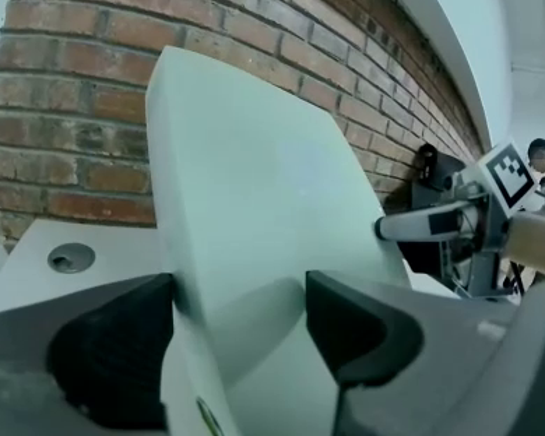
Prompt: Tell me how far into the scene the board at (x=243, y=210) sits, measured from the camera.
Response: 9.5 cm.

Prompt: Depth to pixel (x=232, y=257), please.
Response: 8.6 cm.

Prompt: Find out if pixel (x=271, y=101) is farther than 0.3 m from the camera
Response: No.

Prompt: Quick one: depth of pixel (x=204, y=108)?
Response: 9.3 cm.

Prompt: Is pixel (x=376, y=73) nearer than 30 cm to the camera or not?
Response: No.

